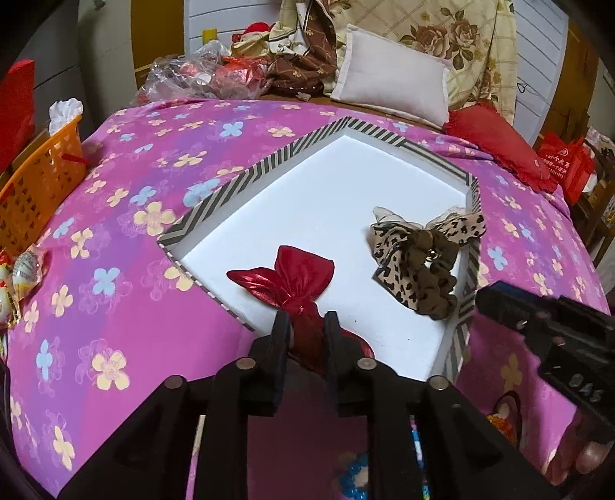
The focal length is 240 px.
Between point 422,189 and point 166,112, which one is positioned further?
point 166,112

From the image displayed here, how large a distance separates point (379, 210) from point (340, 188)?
0.082m

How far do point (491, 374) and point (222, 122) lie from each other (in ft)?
1.757

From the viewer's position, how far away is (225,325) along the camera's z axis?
0.159 meters

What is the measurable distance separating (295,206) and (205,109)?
1.378 ft

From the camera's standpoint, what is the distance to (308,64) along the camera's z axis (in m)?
0.540

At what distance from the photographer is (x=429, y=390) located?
6.1cm

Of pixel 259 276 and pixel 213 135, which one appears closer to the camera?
pixel 259 276

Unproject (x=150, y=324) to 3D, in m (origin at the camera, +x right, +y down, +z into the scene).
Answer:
(-0.123, 0.052, 0.150)

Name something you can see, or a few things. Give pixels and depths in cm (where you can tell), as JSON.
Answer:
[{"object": "pink floral bedspread", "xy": [115, 308], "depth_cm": 15.2}, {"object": "striped tray", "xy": [215, 200], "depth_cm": 19.0}, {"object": "orange plastic basket", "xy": [42, 185]}, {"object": "leopard-print bow", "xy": [423, 254], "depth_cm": 17.3}]

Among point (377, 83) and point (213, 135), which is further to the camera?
point (377, 83)

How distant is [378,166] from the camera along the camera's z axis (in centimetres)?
29.9

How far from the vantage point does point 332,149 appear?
312 millimetres

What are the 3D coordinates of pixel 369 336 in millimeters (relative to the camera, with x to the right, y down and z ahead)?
(45, 57, 162)

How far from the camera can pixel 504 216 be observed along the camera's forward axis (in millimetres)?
287

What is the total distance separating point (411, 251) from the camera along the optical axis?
17.5 cm

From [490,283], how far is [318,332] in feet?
0.684

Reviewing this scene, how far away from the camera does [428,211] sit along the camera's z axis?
0.839 feet
